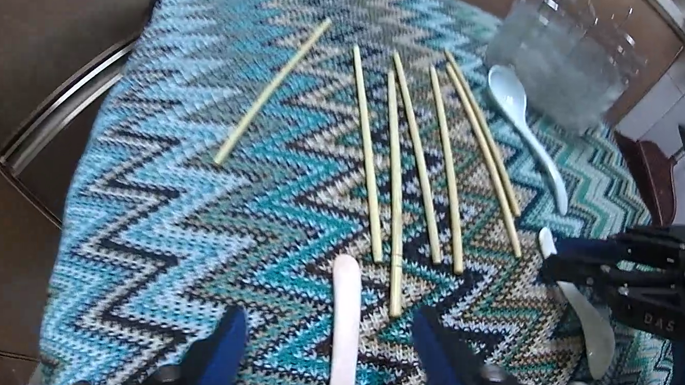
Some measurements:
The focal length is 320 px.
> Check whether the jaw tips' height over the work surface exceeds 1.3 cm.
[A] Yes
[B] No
A
